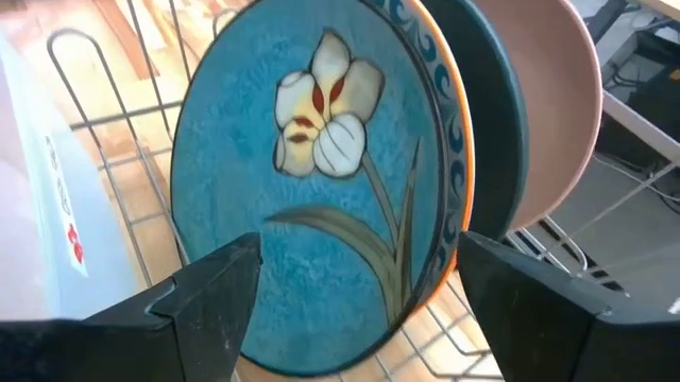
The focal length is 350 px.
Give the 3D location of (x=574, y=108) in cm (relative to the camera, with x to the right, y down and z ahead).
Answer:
(13.0, -4.4, 18.9)

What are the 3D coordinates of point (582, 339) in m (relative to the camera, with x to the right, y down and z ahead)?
(0.043, 0.027, 0.060)

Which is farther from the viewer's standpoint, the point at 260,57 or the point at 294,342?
the point at 260,57

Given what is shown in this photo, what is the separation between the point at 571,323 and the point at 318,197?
0.137m

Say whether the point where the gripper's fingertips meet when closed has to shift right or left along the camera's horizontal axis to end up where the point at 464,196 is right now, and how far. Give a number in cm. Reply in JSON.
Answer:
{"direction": "right", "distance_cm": 3.7}

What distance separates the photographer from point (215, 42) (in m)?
0.226

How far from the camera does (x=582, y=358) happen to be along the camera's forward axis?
0.061 metres

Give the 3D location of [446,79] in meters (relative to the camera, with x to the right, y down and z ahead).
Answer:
(0.041, -0.041, 0.130)

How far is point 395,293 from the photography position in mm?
149

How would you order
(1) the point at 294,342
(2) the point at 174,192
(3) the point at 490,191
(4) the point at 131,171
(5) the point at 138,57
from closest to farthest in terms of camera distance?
(3) the point at 490,191 < (1) the point at 294,342 < (2) the point at 174,192 < (4) the point at 131,171 < (5) the point at 138,57

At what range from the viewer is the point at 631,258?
146.7 centimetres

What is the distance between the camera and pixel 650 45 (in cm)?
152.6

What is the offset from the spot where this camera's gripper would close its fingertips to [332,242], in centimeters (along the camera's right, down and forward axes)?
(-1.4, 0.9, 6.9)

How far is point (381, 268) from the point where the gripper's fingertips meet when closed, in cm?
5.2

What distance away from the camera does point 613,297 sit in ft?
0.215

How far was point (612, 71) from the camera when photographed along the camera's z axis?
1.695 meters

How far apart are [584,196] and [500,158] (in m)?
1.865

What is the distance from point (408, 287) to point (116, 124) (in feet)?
1.042

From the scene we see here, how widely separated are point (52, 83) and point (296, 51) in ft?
0.994

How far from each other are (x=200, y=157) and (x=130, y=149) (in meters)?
0.119

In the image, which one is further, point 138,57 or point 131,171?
point 138,57

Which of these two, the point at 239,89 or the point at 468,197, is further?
the point at 239,89

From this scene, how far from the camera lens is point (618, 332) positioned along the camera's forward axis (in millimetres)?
54

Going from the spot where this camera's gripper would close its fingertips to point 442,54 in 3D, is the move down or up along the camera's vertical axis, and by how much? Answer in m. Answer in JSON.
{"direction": "up", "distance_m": 0.069}

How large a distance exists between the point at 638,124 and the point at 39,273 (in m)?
0.316

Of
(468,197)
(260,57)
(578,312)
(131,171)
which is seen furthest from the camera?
(131,171)

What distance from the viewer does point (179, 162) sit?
0.249m
